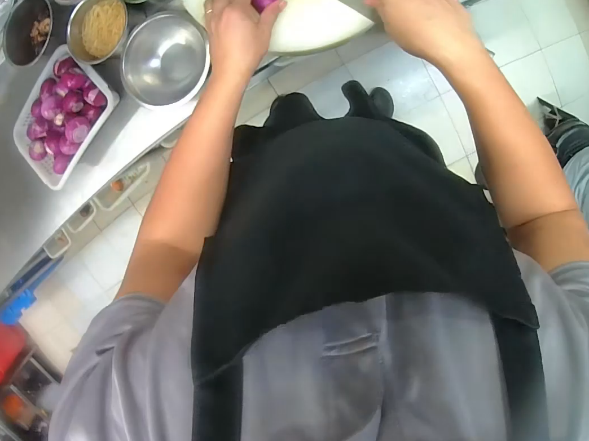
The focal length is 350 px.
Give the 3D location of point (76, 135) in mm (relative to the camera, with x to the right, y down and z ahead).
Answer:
(-412, -166, 549)

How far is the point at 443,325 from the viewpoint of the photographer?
7.06 inches

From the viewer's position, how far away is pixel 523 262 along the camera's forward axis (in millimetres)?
212

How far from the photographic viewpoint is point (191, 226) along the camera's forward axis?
0.382 m

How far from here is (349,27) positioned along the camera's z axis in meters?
0.440

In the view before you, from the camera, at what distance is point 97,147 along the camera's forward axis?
2.069 ft

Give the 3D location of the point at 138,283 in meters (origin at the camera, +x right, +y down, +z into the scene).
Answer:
(-0.171, 0.068, 0.347)

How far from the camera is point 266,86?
131.6cm

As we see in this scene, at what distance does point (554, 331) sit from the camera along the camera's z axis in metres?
0.156

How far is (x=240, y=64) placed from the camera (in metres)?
0.395

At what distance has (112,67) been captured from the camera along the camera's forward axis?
0.559 meters

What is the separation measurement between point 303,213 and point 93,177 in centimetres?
59.7

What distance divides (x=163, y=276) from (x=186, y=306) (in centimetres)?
14.9

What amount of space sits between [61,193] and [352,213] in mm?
712

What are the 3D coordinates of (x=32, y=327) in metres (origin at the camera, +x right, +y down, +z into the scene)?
(-1.789, 0.693, 1.768)
